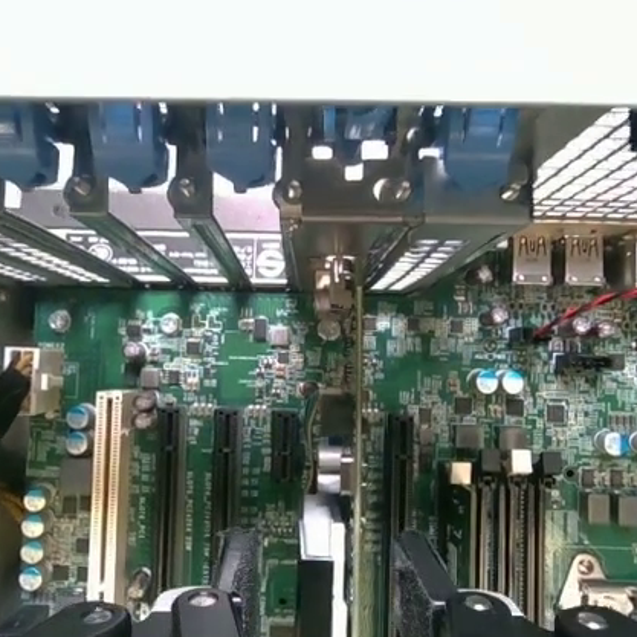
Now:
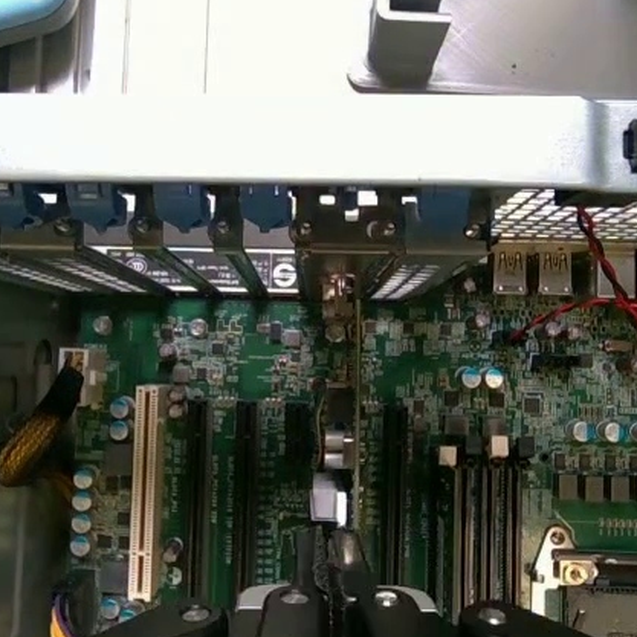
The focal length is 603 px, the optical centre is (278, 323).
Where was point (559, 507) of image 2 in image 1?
[587, 532]
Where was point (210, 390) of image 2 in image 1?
[184, 396]
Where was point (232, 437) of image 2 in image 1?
[210, 451]
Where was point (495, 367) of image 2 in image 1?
[514, 369]
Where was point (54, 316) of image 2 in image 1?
[1, 311]
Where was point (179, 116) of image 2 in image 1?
[108, 2]
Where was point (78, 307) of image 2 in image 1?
[32, 301]
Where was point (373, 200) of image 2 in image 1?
[382, 153]
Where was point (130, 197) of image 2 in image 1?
[64, 148]
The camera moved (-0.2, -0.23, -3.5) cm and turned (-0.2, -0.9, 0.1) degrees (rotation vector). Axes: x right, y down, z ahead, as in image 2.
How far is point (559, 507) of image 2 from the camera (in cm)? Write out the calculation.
Same point in image 1: (587, 532)
Lens distortion: small
Corrected for the turn = (587, 532) rotated by (0.2, 0.9, -0.1) degrees = (599, 531)
Shift in x = 599 − 559 = 40 px
Pixels from centre = 599 − 278 = 321 px
Depth = (focal length × move right − pixels from centre × move ahead) ÷ shift = (603 × (-0.2) − 321 × (-3.5)) ÷ 40 = (-120.6 − (-1123.5)) ÷ 40 = 1002.9 ÷ 40 = 25.1 cm
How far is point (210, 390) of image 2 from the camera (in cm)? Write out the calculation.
Same point in image 1: (184, 396)
Lens distortion: small
Corrected for the turn = (184, 396) rotated by (0.2, 0.9, -0.1) degrees = (194, 394)
Shift in x = 194 − 210 = -16 px
Pixels from centre = 194 − 278 = -84 px
Depth = (focal length × move right − pixels from centre × move ahead) ÷ shift = (603 × (-0.2) − (-84) × (-3.5)) ÷ (-16) = (-120.6 − 294) ÷ (-16) = -414.6 ÷ (-16) = 25.9 cm
